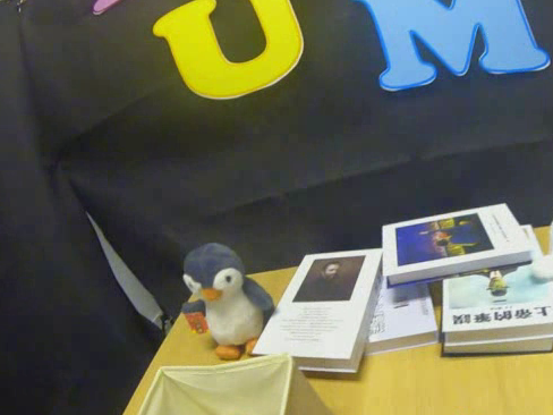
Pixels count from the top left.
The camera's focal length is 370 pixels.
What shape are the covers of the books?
The book covers are rectangular.
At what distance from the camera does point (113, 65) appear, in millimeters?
That's 869 mm.
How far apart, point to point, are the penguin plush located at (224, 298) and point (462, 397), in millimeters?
They're about 409 mm apart.
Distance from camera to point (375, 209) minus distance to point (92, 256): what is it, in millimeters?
Approximately -237 mm.
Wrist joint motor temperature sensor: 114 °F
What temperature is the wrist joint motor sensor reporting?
The wrist joint motor sensor reports 114 °F.
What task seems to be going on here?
Possibly putting tabletop items into a bin
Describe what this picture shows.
A penguin plush sits on a wooden table beside several books and a cream-coloured fabric bin, with large colourful letters on a black backdrop behind them.
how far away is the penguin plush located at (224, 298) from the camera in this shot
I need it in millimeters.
Looks like 599 mm.
